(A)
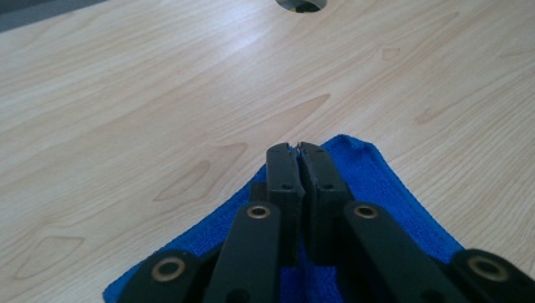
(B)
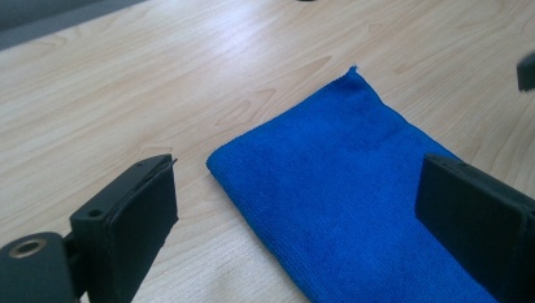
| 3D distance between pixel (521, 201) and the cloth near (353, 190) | 129 mm |
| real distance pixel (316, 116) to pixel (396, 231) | 100 mm |
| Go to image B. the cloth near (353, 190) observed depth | 194 mm |
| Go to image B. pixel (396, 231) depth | 181 mm |
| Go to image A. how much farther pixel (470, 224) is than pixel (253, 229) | 92 mm |
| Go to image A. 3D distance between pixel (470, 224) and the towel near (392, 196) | 52 mm |
